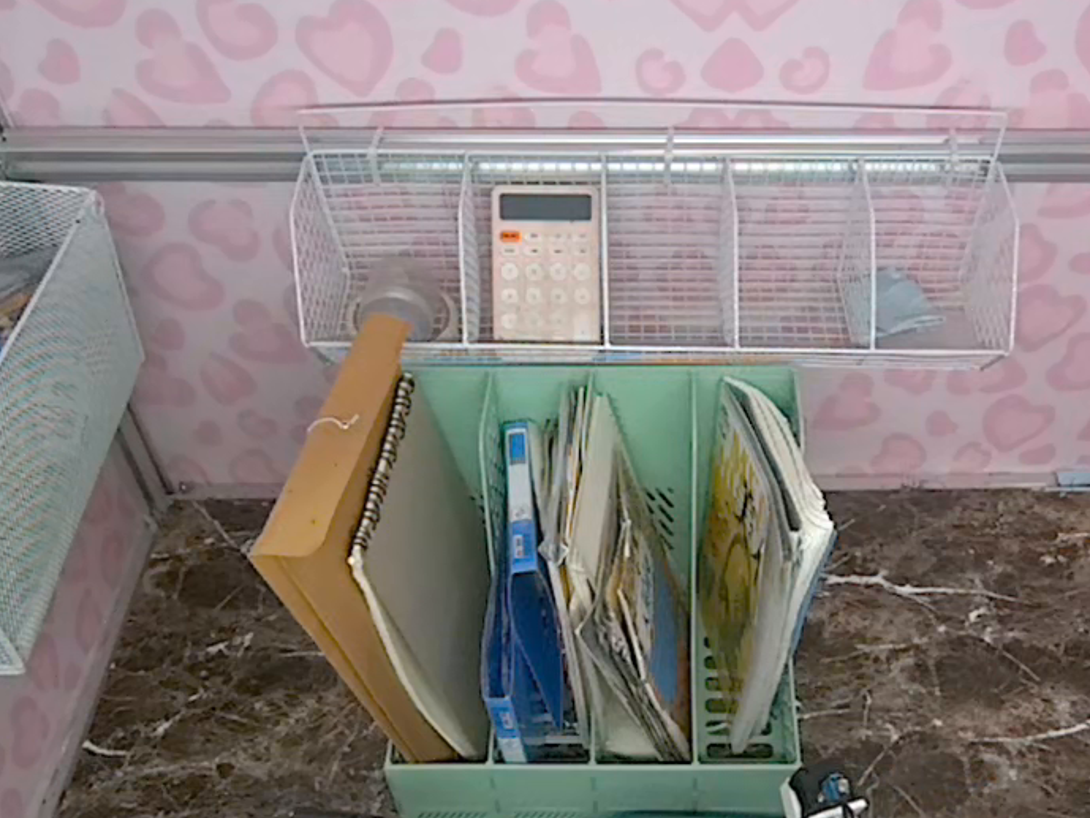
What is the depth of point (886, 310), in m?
1.023
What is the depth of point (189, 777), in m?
1.020
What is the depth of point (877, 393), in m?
1.189
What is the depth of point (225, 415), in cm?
120.0
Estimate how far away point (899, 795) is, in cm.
100.6
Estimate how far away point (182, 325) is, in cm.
111.9
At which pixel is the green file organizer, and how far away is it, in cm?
(647, 616), 93.7 cm
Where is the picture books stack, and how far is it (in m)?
(601, 515), 0.899 m
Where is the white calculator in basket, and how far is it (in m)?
(546, 238), 0.953 m
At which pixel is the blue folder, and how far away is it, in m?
(526, 665), 0.952 m
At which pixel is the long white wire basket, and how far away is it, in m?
(613, 230), 1.005 m
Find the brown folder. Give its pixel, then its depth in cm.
(302, 551), 73.7 cm
